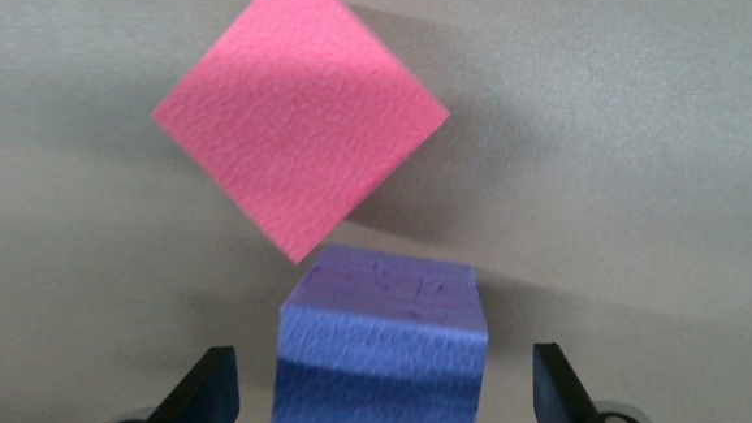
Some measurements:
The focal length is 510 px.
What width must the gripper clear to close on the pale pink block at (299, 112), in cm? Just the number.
5.9
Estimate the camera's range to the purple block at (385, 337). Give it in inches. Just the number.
5.3
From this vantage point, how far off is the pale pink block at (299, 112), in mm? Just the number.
136
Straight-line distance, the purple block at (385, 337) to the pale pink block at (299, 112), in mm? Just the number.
65
